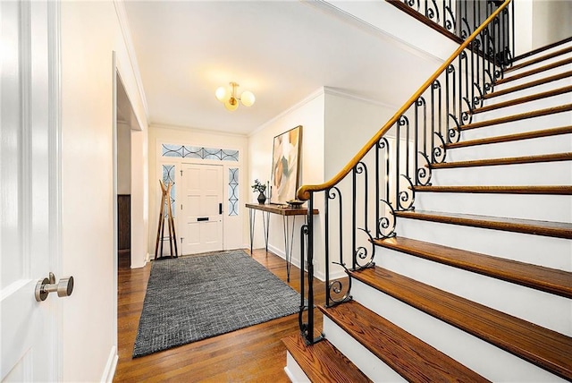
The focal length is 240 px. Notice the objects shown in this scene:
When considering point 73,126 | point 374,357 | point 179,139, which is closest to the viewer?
point 73,126

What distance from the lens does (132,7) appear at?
1.80 m

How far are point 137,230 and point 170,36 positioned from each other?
287 cm

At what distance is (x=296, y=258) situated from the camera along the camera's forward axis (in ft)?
12.6

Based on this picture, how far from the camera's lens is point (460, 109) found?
241cm

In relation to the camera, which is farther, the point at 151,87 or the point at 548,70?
the point at 151,87

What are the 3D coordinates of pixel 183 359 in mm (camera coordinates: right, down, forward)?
(-759, 1243, 1747)

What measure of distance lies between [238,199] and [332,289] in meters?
3.16

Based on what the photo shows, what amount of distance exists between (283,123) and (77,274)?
3588 millimetres

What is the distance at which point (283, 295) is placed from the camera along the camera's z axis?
2.75 metres

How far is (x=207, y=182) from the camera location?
4965mm

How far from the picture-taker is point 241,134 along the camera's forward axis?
540 cm

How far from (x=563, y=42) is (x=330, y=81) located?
2.50m

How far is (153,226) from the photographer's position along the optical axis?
14.9 feet

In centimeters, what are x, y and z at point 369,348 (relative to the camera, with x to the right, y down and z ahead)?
(44, 83, 125)

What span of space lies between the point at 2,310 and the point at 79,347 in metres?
0.81

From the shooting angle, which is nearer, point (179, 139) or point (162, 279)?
point (162, 279)

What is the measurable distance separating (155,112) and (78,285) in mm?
3637

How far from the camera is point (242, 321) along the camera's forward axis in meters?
2.21

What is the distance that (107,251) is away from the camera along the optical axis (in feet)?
5.20

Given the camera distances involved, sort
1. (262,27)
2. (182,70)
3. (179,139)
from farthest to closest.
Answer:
(179,139), (182,70), (262,27)

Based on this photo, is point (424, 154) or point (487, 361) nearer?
point (487, 361)

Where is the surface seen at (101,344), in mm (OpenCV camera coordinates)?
(-1120, 925, 1430)
